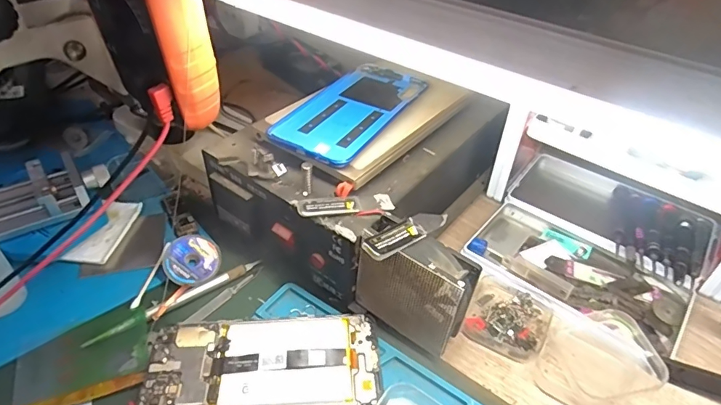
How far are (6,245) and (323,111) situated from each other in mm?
292

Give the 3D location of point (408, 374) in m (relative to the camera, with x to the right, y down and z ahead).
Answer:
(0.035, 0.124, 0.330)

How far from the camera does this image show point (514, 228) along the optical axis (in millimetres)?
458

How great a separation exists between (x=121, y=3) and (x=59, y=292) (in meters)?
0.243

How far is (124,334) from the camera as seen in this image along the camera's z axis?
0.347 meters

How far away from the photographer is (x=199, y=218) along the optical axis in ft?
1.471

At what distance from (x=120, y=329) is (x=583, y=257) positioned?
40.2cm

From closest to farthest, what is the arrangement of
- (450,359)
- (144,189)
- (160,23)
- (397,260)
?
1. (160,23)
2. (397,260)
3. (450,359)
4. (144,189)

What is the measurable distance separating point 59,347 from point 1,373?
0.125 ft

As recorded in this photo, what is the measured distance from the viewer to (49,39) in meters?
0.363

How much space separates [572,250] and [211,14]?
62.4 cm

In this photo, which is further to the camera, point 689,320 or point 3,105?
point 3,105

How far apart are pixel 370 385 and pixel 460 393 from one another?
6.4 cm

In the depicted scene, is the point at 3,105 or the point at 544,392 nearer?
the point at 544,392

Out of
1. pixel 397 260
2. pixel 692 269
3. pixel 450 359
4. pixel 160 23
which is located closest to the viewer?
pixel 160 23

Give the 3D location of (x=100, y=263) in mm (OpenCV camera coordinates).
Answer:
(-225, 53, 397)

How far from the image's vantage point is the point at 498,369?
344mm

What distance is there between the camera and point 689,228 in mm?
443

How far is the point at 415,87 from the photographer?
1.463ft

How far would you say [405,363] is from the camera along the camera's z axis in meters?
0.336

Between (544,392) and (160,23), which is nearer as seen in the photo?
(160,23)

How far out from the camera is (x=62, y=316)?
35.5cm

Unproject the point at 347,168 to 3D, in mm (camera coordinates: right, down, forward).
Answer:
(-10, -25, 345)
